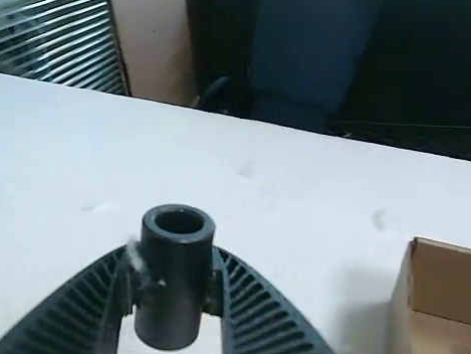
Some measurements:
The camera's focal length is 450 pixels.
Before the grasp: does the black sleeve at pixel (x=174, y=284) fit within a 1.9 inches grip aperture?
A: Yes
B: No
A
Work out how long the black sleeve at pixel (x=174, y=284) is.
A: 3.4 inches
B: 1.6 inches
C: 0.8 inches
B
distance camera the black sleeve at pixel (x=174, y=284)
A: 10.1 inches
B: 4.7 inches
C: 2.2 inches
B
